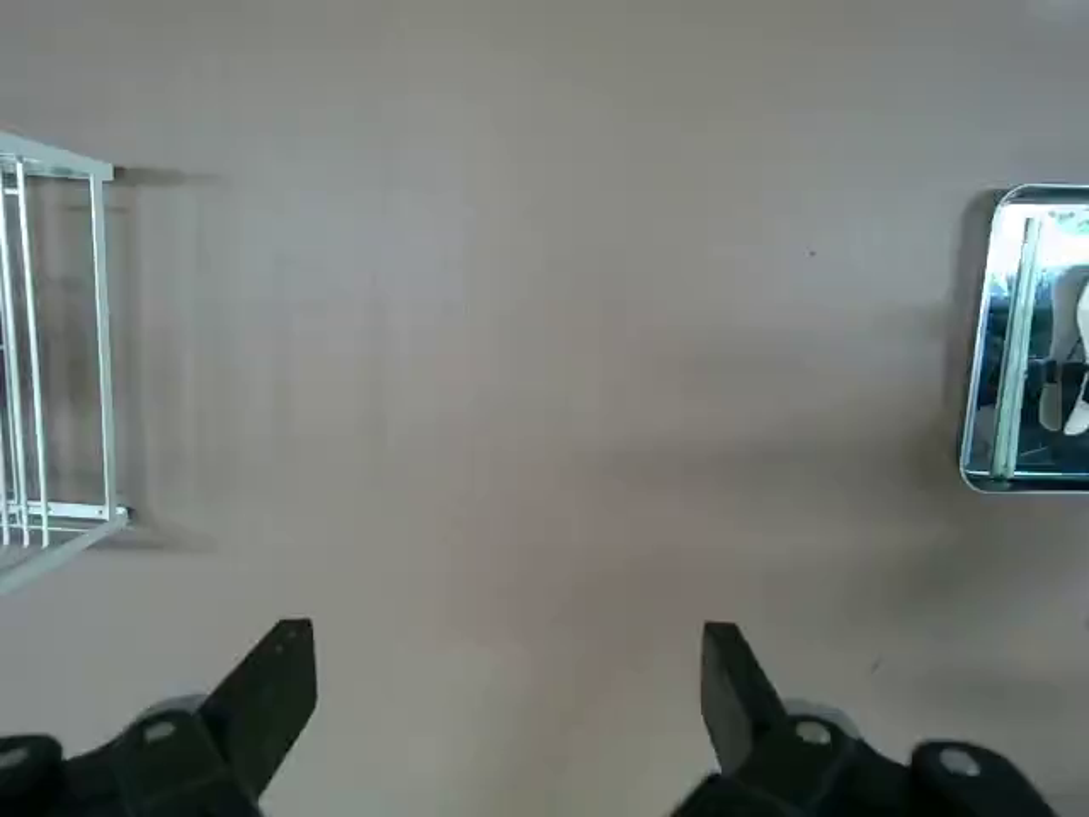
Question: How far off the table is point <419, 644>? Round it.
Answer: Its height is 0 cm.

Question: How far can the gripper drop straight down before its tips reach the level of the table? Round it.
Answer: I'd estimate 43 cm.

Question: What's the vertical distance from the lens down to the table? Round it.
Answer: It's 58 cm up.

